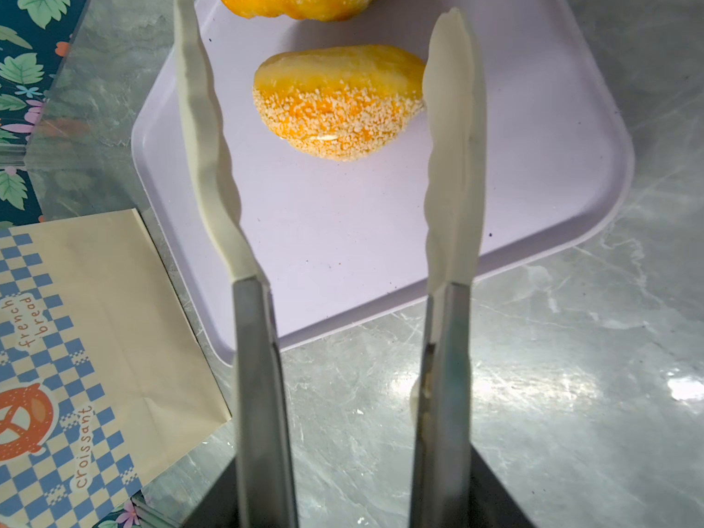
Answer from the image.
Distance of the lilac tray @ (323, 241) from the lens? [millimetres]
Approximately 243 millimetres
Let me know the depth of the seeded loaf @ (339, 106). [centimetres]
Approximately 14.6 centimetres
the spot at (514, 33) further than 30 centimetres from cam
No
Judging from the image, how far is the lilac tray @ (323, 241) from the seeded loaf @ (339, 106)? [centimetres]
Approximately 11.1 centimetres
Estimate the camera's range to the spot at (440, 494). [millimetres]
Approximately 62 millimetres
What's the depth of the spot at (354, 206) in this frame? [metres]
Approximately 0.221 metres
